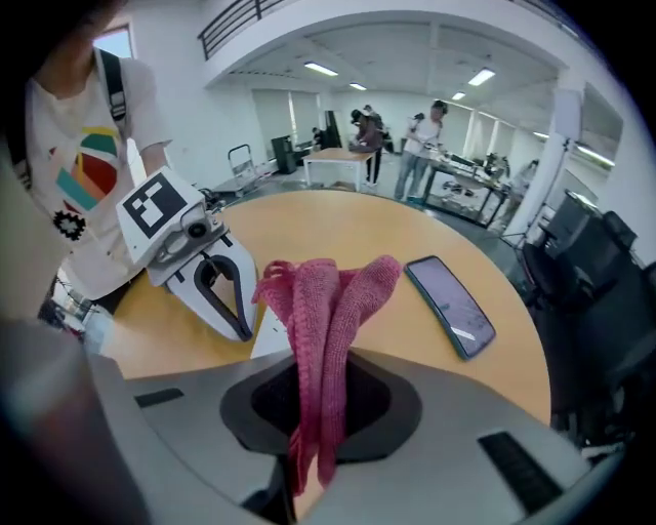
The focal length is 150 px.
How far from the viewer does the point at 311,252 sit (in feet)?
0.98

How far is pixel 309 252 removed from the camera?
30.1cm

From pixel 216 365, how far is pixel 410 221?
476 millimetres

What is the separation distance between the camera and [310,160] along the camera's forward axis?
88.06 inches

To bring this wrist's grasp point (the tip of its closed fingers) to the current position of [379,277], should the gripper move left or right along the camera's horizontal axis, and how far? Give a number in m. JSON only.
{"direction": "right", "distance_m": 0.043}

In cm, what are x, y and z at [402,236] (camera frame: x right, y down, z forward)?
(16.8, -6.9, 31.6)

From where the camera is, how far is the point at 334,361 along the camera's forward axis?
0.08m

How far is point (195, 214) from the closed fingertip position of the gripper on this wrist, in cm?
16.2

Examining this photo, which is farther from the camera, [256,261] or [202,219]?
[256,261]

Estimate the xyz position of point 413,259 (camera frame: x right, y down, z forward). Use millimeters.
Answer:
(165, -15, 269)

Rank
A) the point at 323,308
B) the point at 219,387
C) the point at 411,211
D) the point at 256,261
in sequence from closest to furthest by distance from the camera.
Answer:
1. the point at 219,387
2. the point at 323,308
3. the point at 256,261
4. the point at 411,211

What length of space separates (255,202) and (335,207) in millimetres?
290

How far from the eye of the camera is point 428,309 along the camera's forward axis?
0.20m

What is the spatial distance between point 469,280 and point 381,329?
204 mm

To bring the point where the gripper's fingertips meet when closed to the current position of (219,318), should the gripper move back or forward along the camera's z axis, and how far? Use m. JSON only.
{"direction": "forward", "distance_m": 0.029}

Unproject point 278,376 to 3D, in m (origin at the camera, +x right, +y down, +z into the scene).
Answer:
(-0.022, 0.051, 0.063)

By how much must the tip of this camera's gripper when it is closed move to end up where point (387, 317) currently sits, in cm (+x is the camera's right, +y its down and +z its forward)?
(9.4, 1.5, 9.6)

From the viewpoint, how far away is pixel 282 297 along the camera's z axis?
102 millimetres

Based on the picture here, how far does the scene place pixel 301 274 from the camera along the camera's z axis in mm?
96

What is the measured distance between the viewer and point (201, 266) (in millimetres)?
143

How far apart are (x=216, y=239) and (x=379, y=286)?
17.5cm

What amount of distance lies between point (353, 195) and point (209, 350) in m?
0.52

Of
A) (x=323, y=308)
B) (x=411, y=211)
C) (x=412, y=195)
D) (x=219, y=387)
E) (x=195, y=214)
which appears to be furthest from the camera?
(x=412, y=195)

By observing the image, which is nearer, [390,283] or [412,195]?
[390,283]

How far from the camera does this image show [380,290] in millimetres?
99

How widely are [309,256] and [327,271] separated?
7.89 inches

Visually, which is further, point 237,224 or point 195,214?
point 237,224
